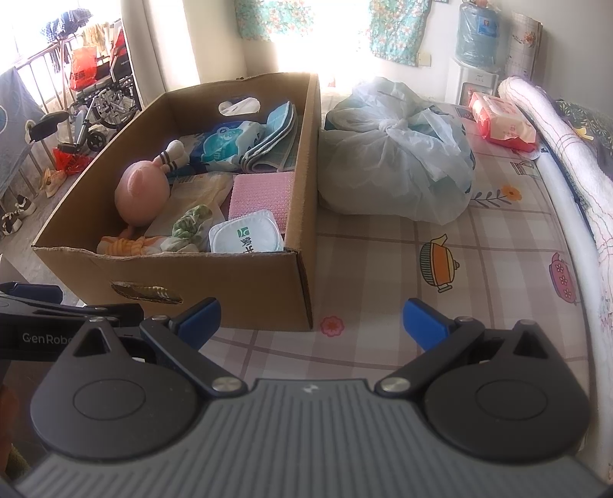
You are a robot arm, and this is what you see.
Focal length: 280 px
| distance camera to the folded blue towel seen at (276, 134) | 41.6cm |
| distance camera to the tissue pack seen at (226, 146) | 39.8cm |
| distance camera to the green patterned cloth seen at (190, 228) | 28.4cm |
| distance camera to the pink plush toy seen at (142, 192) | 30.4cm |
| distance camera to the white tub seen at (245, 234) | 25.7cm |
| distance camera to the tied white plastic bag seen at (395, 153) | 30.2cm |
